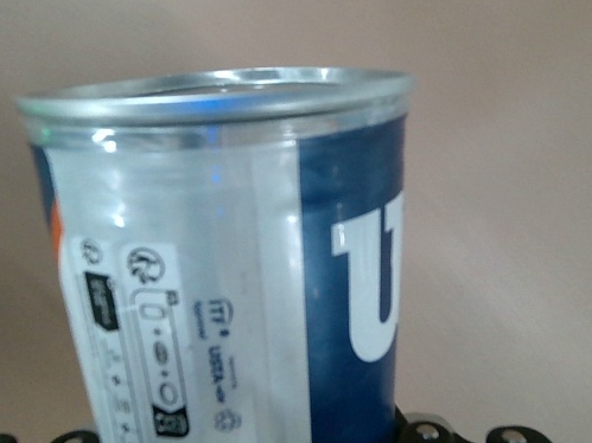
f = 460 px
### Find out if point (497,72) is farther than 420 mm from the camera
no

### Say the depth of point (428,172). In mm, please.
296 mm

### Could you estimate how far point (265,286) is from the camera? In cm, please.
8.0 cm

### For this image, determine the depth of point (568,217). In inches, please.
11.5 in

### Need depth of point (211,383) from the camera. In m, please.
0.082 m

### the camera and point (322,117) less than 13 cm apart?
yes

